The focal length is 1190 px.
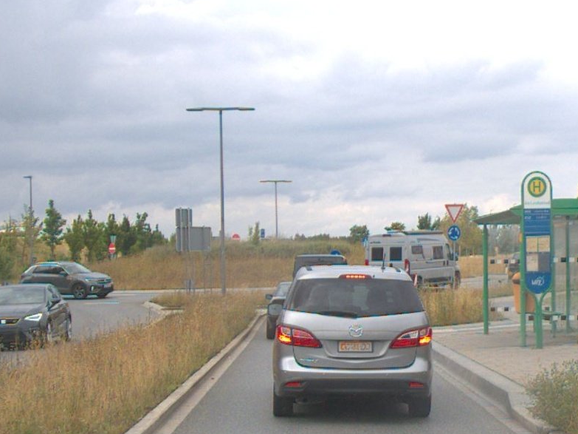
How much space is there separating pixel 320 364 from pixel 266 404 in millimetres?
2326

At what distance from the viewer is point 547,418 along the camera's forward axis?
11.1 m

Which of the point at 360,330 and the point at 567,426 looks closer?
the point at 567,426

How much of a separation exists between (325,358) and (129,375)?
3035mm

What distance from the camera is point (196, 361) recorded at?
19038mm

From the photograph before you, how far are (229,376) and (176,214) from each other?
27714 millimetres

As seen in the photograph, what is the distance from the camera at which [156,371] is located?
1625 centimetres

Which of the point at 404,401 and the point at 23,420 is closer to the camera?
the point at 23,420

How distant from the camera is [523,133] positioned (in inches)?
813

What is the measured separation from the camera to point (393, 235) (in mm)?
48721

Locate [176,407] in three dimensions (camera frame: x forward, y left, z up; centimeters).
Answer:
(1339, 126, -203)

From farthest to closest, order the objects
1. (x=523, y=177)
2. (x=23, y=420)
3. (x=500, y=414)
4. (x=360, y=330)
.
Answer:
(x=523, y=177) > (x=500, y=414) > (x=360, y=330) > (x=23, y=420)

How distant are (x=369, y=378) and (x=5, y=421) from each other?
359cm

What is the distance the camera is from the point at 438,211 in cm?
4586

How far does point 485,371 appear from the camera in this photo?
16770 millimetres

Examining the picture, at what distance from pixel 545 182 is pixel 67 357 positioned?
355 inches

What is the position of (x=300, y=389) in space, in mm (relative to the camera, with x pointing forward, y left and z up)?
(12179, -125, -1679)

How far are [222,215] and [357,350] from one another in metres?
33.1

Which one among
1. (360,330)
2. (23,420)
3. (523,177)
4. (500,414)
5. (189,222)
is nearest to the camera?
(23,420)

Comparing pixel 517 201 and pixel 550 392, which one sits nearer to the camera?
pixel 550 392

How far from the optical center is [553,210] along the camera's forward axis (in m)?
20.7

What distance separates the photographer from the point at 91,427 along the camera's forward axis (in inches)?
413

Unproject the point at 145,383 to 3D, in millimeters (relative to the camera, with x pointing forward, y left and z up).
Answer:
(14671, 1746, -1934)
